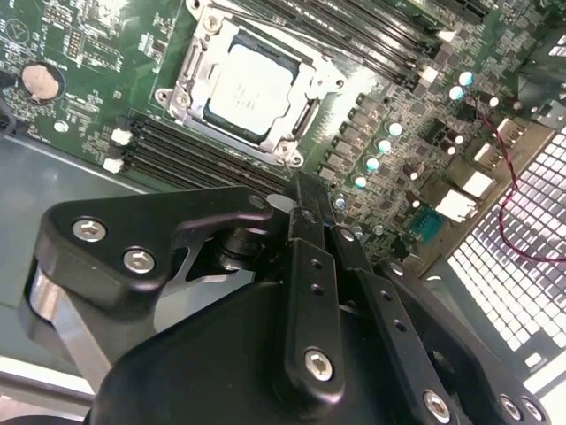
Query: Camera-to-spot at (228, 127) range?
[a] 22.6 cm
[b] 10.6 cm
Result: [a] 22.6 cm
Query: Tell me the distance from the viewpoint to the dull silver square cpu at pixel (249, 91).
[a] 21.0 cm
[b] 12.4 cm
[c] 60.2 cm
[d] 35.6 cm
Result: [a] 21.0 cm
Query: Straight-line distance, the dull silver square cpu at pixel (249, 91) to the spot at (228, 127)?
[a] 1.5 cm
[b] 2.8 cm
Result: [b] 2.8 cm
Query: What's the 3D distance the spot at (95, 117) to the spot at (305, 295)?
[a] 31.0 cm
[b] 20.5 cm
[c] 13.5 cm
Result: [b] 20.5 cm
